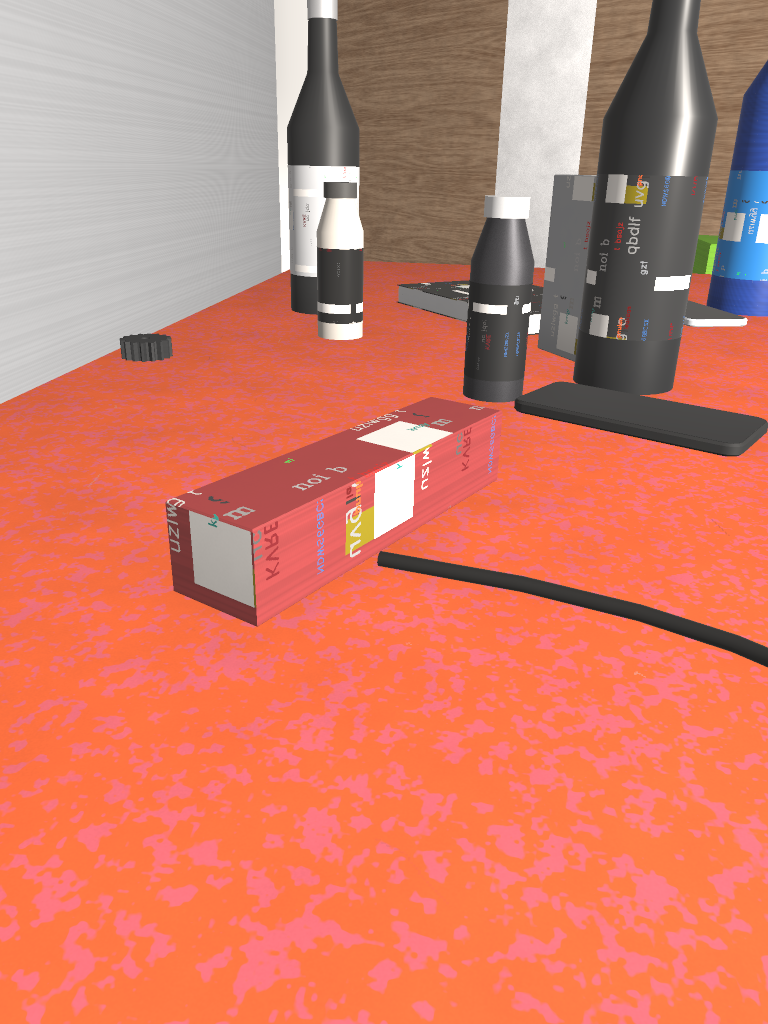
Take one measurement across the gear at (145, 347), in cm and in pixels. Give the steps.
True size: about 4.0 cm
Endpoints: (121, 349), (171, 345)
Size in pixels = sqrt((171 - 121)^2 + (349 - 345)^2) = 50 px
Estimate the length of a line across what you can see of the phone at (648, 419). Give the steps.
True size: about 15.2 cm
Endpoints: (522, 396), (758, 439)
Size in pixels = sqrt((758 - 522)^2 + (439 - 396)^2) = 240 px
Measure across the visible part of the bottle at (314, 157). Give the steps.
True size: about 7.2 cm
Endpoints: (288, 157), (358, 157)
Size in pixels = 358 - 288 = 70 px
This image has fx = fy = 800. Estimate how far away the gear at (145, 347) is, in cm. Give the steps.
Distance = focal length * true size / size in pixels = 800 * 4.0 / 50 = 64.0 cm
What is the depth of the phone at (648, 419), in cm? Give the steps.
Distance = focal length * true size / size in pixels = 800 * 15.2 / 240 = 50.7 cm
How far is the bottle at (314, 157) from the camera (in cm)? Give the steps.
Distance = focal length * true size / size in pixels = 800 * 7.2 / 70 = 82.3 cm
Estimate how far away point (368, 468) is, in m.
0.329
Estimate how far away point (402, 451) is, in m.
0.349
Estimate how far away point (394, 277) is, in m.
1.184
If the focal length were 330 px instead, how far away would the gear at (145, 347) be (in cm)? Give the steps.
Distance = focal length * true size / size in pixels = 330 * 4.0 / 50 = 26.4 cm
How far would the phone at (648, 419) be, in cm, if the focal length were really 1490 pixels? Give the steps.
Distance = focal length * true size / size in pixels = 1490 * 15.2 / 240 = 94.4 cm
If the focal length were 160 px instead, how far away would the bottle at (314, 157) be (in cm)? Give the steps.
Distance = focal length * true size / size in pixels = 160 * 7.2 / 70 = 16.5 cm
